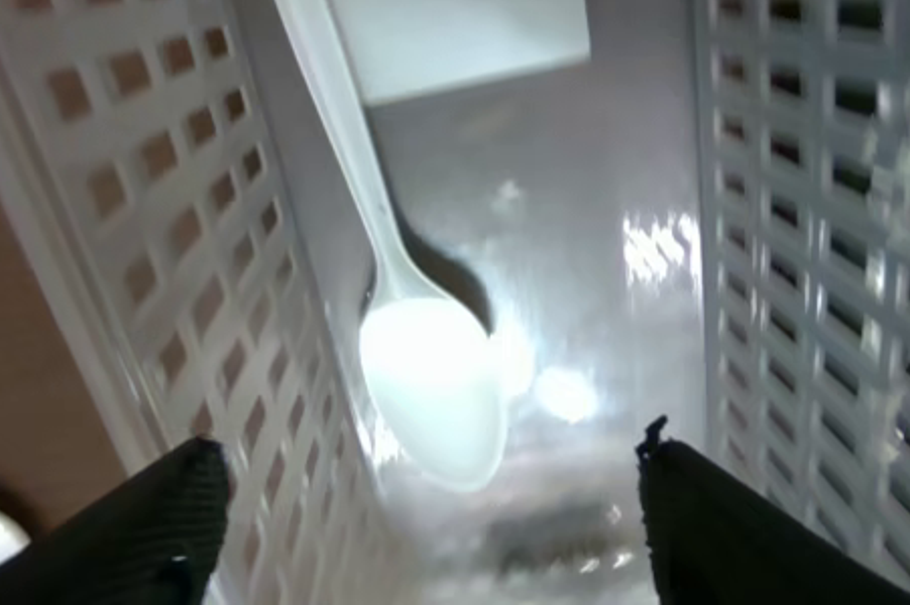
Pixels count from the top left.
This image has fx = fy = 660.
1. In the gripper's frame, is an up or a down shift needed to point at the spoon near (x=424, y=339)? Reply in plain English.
To aim directly at the spoon near (x=424, y=339), the end effector must shift, in its own frame, down.
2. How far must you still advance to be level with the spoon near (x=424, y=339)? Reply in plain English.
In the gripper's forward direction, the gap from the tips to the spoon near (x=424, y=339) measures 84 millimeters.
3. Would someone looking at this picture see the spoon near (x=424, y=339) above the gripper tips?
Yes.
